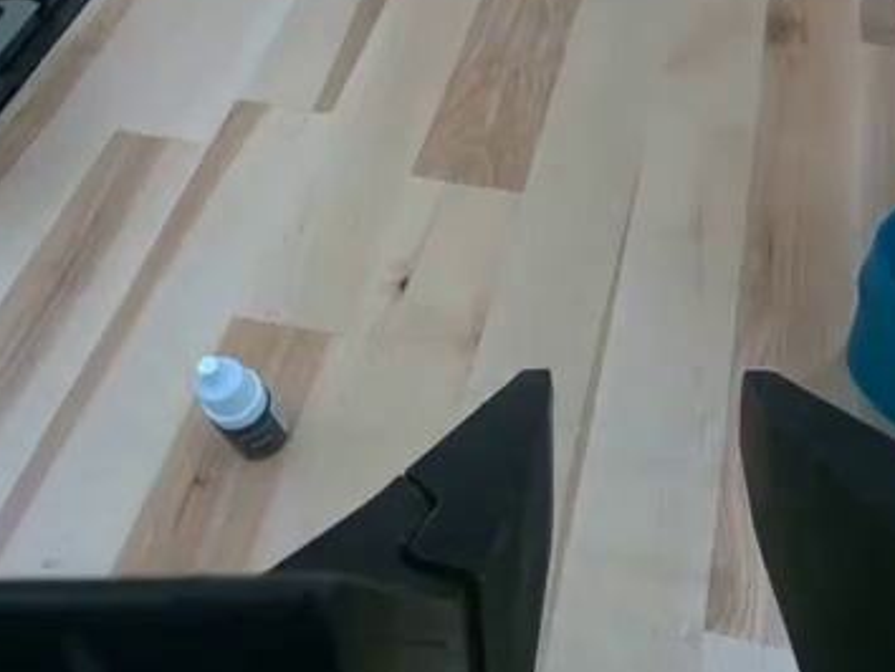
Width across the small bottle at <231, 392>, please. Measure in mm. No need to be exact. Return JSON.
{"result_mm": 18}

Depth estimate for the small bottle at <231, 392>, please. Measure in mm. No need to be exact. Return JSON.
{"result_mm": 239}

